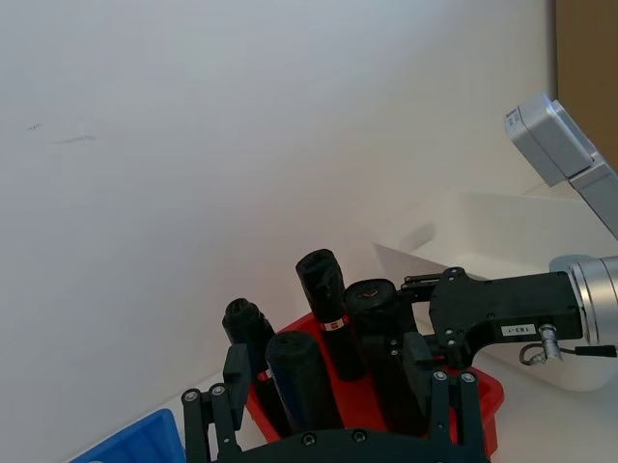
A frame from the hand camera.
[request] the depth at the surface at (565,59)? No need to be exact.
[reply] About 74 cm.
[request] The surface at (331,257) is less than 20 cm from camera, true? (yes/no)
[reply] No
[request] How much further from the camera does the surface at (433,88) appear to be than the surface at (161,443)? No need to be exact.
[reply] 25 cm, approximately.
